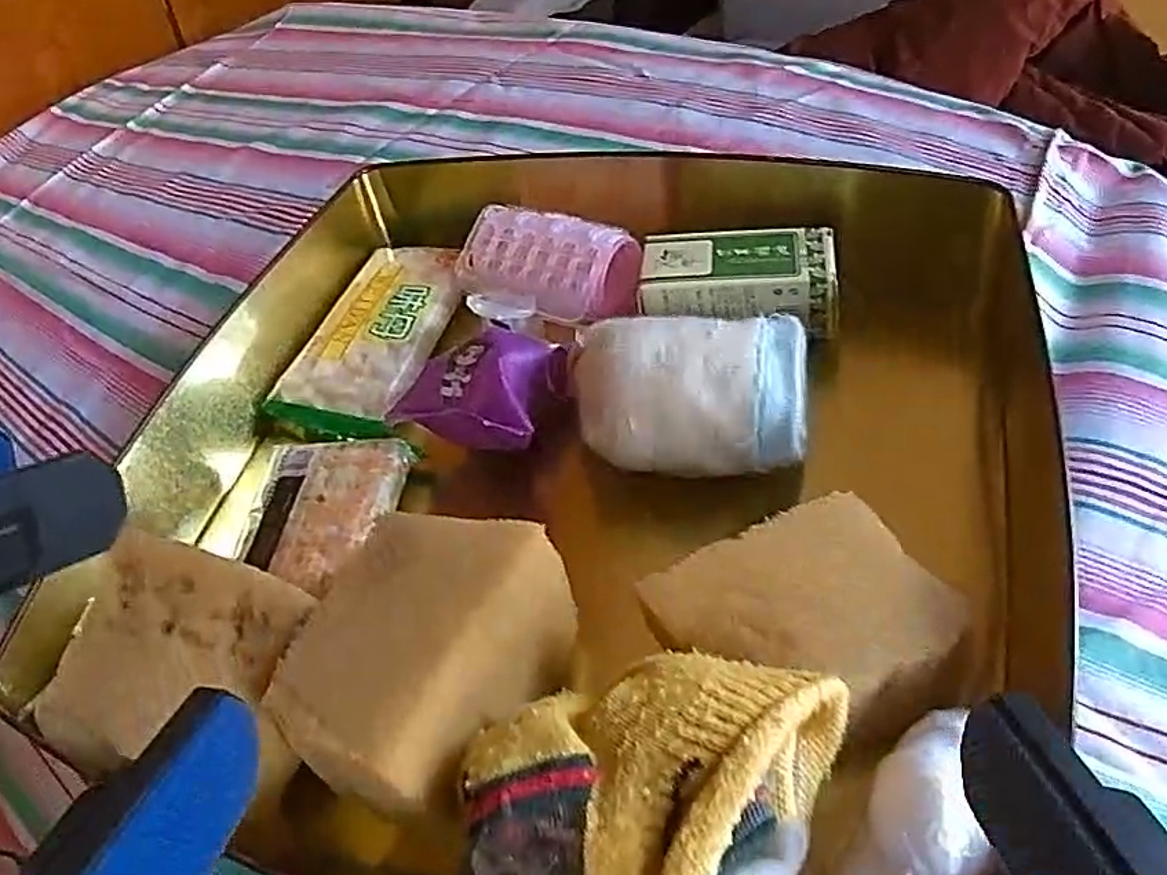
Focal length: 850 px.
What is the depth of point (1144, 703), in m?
0.198
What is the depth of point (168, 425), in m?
0.265
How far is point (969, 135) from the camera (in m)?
0.400
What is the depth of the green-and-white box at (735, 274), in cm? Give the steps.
Real span ≈ 7.1 cm
Edges: (642, 265), (838, 285)
Span in pixels = √((838 - 642)² + (285 - 265)²) = 197 px
Distance = focal length × real span / span in pixels = 850 × 7.1 / 197 = 30.6 cm
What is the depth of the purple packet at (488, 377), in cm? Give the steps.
Real span ≈ 4.3 cm
Edges: (467, 450), (504, 326)
Span in pixels = √((504 - 467)² + (450 - 326)²) = 129 px
Distance = focal length × real span / span in pixels = 850 × 4.3 / 129 = 28.3 cm
